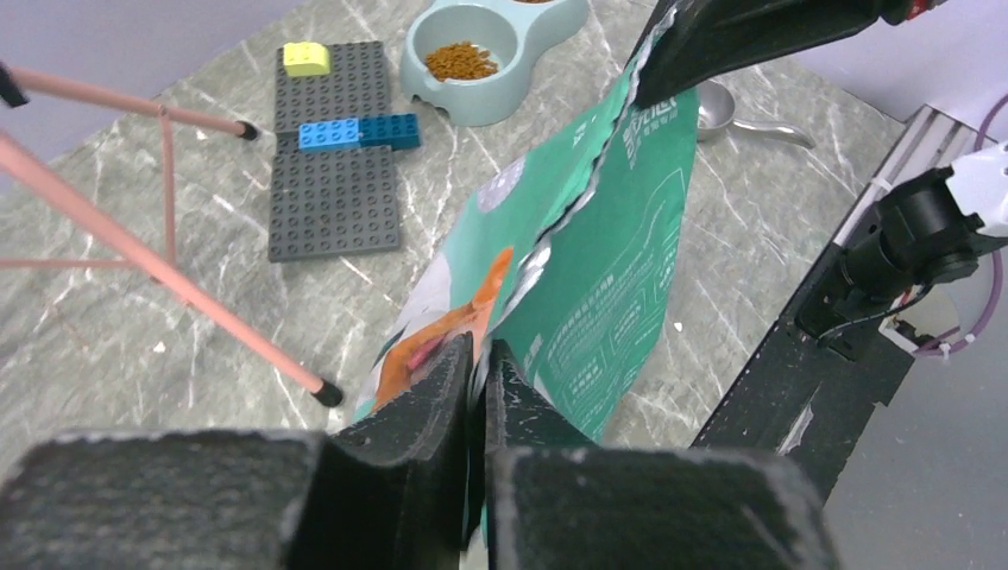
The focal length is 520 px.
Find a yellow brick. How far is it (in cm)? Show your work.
Location: (306, 54)
Endpoints: (283, 59), (328, 59)
Apparent size = 328 - 283 = 45 px
Physical size ≈ 5.0 cm
Depth = focal length · physical size / apparent size = 520 · 5.0 / 45 = 57.8 cm
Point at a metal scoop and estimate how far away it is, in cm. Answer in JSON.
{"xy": [719, 119], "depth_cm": 62.2}
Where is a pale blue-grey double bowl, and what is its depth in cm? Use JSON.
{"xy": [516, 29], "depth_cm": 60.2}
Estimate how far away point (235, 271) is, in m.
0.516
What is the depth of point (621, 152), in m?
0.197
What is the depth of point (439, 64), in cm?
62.3
